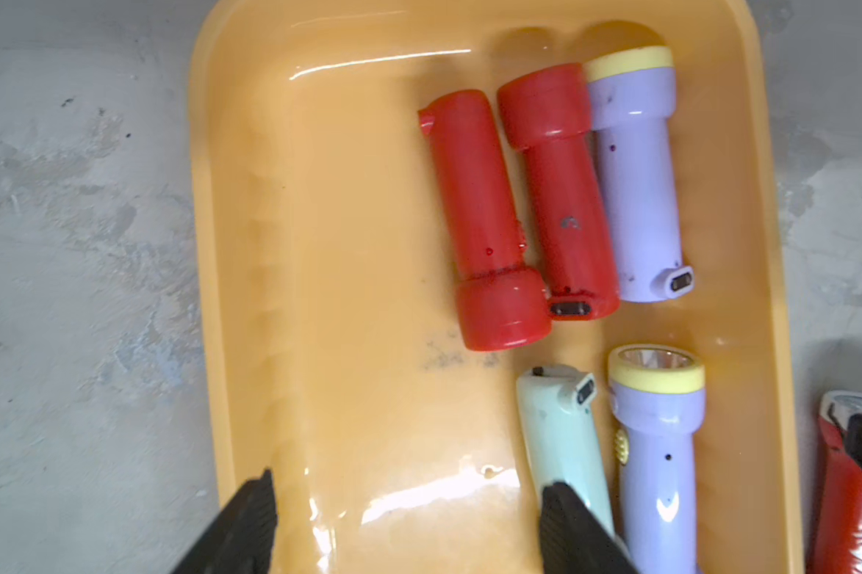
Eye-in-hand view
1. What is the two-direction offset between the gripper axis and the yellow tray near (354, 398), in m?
Left by 0.03 metres, down by 0.11 metres.
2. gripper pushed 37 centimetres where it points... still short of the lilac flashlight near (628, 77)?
No.
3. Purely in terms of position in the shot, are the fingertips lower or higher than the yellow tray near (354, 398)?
Lower.
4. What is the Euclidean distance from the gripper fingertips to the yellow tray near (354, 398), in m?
0.18 metres.
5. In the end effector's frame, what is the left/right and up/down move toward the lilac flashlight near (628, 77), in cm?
Right by 10 centimetres, up by 4 centimetres.
